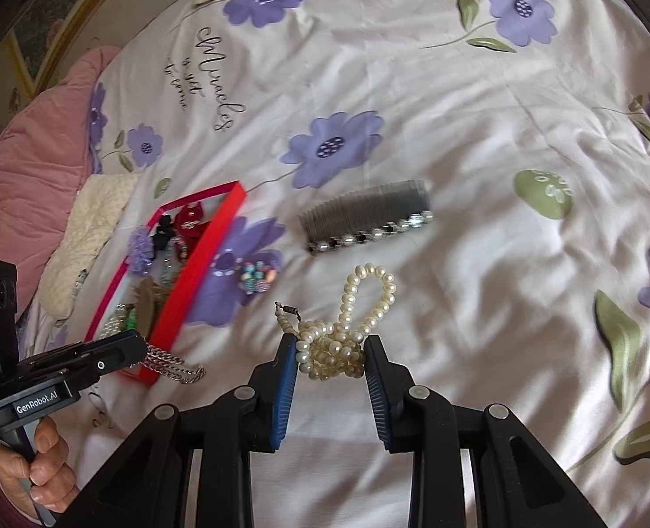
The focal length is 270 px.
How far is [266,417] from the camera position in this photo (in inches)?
2.76

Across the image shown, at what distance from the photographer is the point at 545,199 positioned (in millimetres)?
180

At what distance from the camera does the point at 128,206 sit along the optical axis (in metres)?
0.530

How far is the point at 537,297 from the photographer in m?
0.141

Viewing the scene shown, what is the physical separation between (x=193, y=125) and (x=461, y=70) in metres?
0.548

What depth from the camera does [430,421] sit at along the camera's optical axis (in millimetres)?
63

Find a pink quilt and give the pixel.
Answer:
(36,137)

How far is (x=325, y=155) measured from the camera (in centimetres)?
36.9

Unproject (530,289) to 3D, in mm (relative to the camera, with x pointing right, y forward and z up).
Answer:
(140, 147, -16)

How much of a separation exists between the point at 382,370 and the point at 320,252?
17.5cm

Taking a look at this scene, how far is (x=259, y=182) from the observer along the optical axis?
0.389 meters

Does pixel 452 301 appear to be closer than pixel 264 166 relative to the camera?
Yes

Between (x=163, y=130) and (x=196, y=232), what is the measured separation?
0.418m

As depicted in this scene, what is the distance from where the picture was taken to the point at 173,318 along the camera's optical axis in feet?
0.812

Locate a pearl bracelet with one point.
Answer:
(338,344)

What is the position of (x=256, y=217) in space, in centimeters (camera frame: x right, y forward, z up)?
(-9.0, 34.6, 6.1)

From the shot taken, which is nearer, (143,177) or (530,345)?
(530,345)

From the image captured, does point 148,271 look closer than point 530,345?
No

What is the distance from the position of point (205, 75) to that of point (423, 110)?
0.430 meters
